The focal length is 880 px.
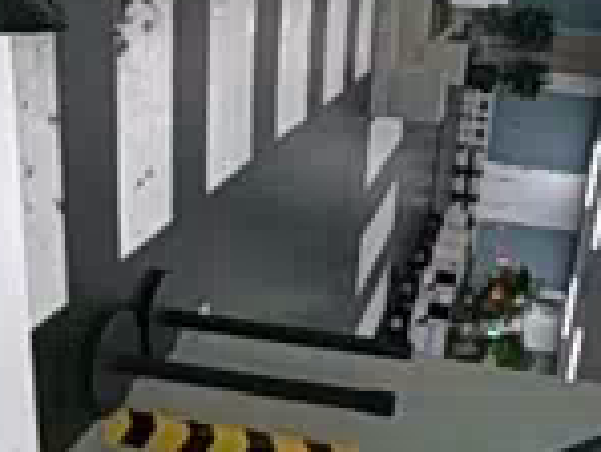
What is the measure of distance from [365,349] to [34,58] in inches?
55.36

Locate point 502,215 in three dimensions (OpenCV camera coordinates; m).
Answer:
(3.624, -0.177, 15.460)

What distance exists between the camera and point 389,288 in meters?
9.729

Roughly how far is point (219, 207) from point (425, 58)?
4.615 meters

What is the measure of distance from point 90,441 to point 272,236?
1.921 m

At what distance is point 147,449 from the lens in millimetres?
2698

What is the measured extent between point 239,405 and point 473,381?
0.856m

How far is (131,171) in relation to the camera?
272.3 cm

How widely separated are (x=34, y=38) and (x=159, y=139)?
0.821 meters

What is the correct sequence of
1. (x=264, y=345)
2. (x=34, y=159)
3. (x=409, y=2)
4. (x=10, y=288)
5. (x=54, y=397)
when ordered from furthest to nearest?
(x=409, y=2)
(x=264, y=345)
(x=54, y=397)
(x=34, y=159)
(x=10, y=288)

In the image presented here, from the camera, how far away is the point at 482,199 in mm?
15527

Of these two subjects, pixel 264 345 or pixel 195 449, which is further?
pixel 264 345

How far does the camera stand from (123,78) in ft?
8.468

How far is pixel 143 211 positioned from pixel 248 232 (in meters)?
1.205

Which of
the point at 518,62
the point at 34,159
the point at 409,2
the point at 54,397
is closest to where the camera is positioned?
the point at 34,159

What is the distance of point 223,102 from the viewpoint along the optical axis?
3.456m

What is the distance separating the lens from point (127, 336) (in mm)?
2758

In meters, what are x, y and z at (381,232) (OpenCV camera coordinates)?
(0.776, 0.061, 8.276)

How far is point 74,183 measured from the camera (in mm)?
2382

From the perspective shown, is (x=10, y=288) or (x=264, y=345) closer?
(x=10, y=288)

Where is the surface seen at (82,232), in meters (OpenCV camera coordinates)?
(-0.593, 0.019, 2.469)

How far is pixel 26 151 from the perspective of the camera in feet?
7.042
